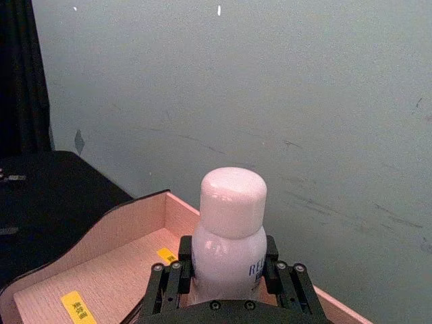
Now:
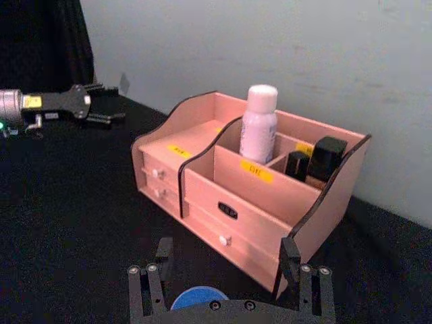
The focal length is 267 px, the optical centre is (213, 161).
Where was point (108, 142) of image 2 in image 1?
[17, 236]
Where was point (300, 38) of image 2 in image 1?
[294, 131]
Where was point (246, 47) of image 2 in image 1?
[219, 128]
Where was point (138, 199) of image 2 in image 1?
out of view
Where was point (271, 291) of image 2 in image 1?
out of view
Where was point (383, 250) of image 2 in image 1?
out of view
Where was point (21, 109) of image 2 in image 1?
out of view
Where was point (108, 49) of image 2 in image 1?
[65, 100]
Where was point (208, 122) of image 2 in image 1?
[153, 233]
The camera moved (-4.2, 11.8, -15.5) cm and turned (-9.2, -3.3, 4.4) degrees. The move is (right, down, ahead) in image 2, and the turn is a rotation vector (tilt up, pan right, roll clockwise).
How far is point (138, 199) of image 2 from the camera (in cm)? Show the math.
Same point in image 1: out of view, so can't triangulate
Depth by eye ≈ 44.1 cm
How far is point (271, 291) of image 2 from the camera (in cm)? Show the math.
Same point in image 1: out of view, so can't triangulate
Depth by eye ≈ 29.9 cm
